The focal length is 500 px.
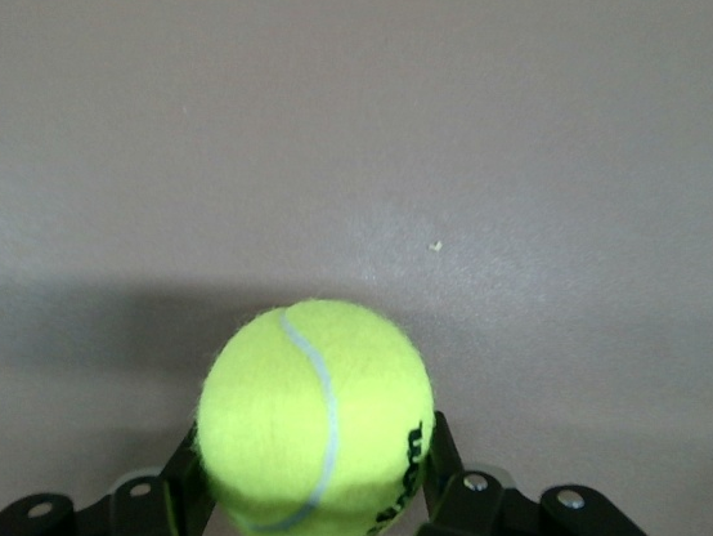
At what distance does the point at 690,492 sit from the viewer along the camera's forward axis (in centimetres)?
19.0

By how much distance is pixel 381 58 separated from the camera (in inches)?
7.62

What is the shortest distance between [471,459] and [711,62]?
0.19 metres

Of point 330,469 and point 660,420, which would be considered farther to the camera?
point 660,420

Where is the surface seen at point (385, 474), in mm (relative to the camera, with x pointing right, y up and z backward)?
(7, -50, -122)

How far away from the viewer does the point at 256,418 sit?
12.3 centimetres

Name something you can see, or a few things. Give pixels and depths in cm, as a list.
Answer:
- tennis ball (315, 424): 12.0 cm

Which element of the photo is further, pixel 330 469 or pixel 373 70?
pixel 373 70

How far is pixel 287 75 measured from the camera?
0.628 feet

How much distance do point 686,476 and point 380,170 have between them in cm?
16.5

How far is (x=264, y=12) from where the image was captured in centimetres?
19.2

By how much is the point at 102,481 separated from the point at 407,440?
0.398 ft

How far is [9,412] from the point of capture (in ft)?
0.58

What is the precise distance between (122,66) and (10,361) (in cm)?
11.7

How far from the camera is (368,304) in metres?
0.19

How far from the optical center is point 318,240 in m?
0.19

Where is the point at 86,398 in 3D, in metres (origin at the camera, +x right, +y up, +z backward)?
(-0.098, -0.047, -0.180)
